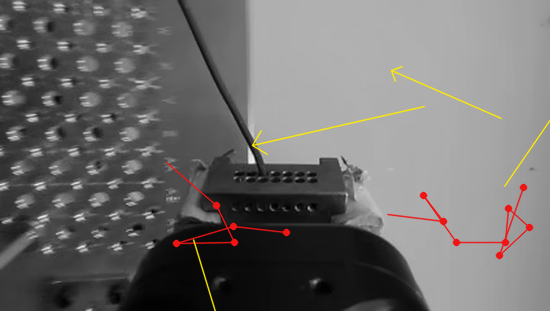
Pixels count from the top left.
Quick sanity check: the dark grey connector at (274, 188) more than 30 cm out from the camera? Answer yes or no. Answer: No.
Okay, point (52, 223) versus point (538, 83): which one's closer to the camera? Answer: point (52, 223)
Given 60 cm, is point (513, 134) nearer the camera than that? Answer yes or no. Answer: Yes.
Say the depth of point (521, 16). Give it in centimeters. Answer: 29.3
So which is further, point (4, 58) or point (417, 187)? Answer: point (417, 187)
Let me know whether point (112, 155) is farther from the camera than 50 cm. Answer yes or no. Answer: No.
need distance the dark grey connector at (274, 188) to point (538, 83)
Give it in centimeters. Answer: 28.5
